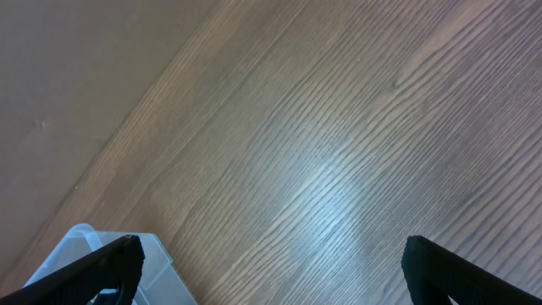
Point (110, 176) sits 56.0 cm from the camera.
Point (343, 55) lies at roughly 42.7 cm from the camera.
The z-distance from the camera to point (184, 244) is 46.8 cm.
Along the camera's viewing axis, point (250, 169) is 44.9 cm out.
